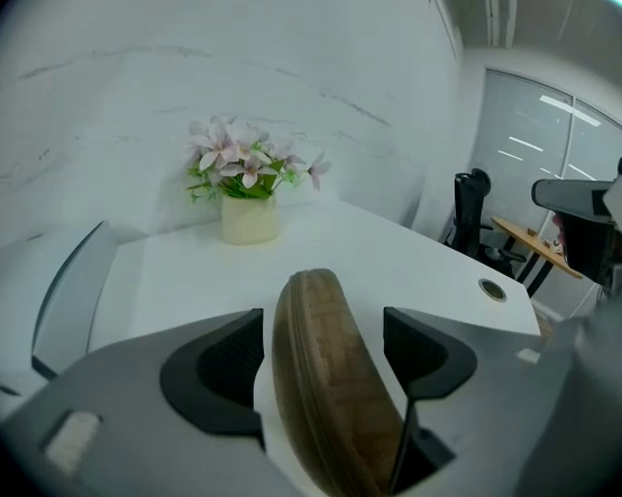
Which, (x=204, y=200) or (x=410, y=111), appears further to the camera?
(x=410, y=111)

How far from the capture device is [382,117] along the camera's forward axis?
478mm

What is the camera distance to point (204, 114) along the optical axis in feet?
0.686

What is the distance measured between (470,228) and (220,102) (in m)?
1.368

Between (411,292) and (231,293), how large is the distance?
0.246 m

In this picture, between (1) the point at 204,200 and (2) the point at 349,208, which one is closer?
(1) the point at 204,200

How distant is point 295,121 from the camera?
1.040 feet

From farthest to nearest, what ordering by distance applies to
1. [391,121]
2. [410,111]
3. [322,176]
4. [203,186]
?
[410,111]
[391,121]
[322,176]
[203,186]

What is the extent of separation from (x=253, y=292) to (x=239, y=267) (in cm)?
5.0

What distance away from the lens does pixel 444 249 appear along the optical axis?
1.119ft

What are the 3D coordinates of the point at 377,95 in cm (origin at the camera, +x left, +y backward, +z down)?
(-21.8, -41.0, -50.7)

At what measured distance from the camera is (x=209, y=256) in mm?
238

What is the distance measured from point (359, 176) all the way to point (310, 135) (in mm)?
277

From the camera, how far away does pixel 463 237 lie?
91.5cm

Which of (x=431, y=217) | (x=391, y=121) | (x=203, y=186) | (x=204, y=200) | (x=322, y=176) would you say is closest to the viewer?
(x=203, y=186)

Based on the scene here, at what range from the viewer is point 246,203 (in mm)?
237

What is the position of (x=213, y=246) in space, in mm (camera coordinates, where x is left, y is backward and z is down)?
(158, -259, -2)

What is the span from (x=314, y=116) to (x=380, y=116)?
0.311 meters

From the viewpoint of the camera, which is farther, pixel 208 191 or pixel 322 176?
pixel 322 176

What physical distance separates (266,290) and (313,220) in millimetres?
223

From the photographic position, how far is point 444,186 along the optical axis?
4.894 ft

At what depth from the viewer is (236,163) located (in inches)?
7.43

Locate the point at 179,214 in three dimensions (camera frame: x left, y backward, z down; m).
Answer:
(0.245, -0.269, -0.057)
